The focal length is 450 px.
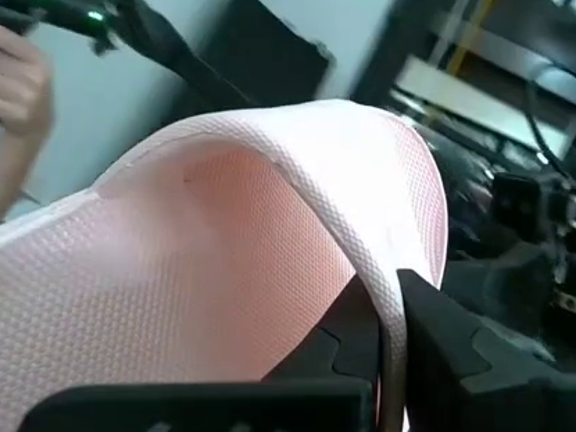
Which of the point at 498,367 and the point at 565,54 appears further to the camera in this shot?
the point at 565,54

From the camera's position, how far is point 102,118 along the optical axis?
8.773 ft

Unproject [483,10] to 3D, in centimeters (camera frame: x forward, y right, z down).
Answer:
(297.2, 137.0, -144.1)

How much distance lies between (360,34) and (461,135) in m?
1.067

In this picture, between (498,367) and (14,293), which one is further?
(14,293)

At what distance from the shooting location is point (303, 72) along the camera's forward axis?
318.0 centimetres

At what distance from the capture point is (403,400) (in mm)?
84

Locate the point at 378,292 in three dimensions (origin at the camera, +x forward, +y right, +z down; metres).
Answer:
(0.083, 0.017, 0.014)

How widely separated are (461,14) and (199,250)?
11.286 feet

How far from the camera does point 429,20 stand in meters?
3.089

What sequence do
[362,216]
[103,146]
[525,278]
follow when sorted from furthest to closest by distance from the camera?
[103,146] > [525,278] > [362,216]

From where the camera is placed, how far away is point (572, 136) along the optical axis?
296.1 centimetres

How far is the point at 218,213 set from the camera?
0.146m

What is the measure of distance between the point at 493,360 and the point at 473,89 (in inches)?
140.25

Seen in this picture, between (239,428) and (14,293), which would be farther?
(14,293)

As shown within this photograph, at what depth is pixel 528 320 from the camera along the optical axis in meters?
0.265

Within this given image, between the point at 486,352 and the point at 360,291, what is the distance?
0.031 meters

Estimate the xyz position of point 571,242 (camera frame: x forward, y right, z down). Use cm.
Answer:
(30.0, 20.5, 1.9)

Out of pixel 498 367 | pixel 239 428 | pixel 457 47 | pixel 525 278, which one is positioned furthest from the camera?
pixel 457 47

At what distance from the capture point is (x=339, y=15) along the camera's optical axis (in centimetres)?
312.9

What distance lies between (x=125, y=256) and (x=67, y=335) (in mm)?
26

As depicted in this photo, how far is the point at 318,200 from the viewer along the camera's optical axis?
0.085 m
